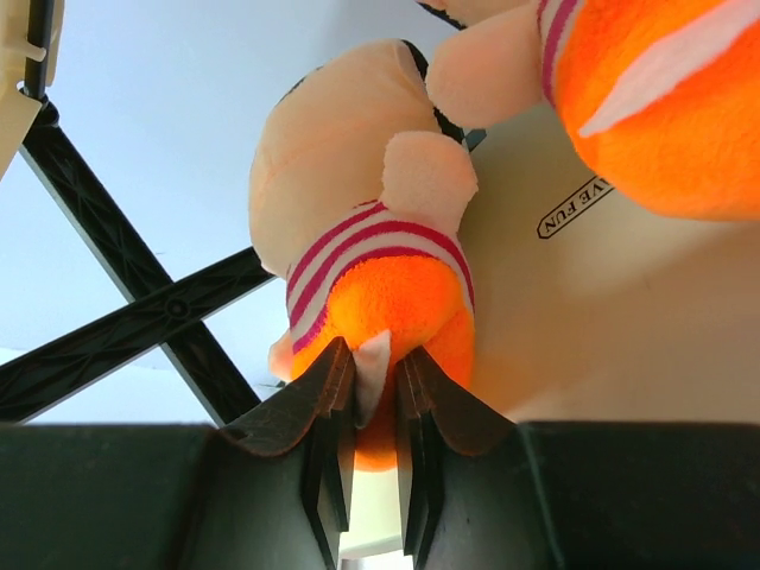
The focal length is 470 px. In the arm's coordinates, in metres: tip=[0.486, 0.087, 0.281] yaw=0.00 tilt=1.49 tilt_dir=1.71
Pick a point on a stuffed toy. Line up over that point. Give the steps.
Stuffed toy: at (362, 175)
Where the gripper would land: (368, 342)
Gap right in the image ≈ 0.015 m
Gap up in the image ≈ 0.053 m
Image right, in the arm's axes = (cos(yaw), sin(yaw)) = (cos(0.00), sin(0.00)) = (1.000, 0.000)
Image up, in the arm's axes = (-sin(yaw), cos(yaw)) = (0.000, 1.000)
Move = gap right × image right + gap up × image up = 0.015 × (1.000, 0.000) + 0.053 × (0.000, 1.000) = (0.015, 0.053) m
Target = tip + move = (0.486, 0.087) + (0.015, 0.053) = (0.501, 0.140) m
Distance to move = √(0.015² + 0.053²) = 0.055 m
Already lined up (within 0.02 m)? 0.055 ≥ 0.02, so no
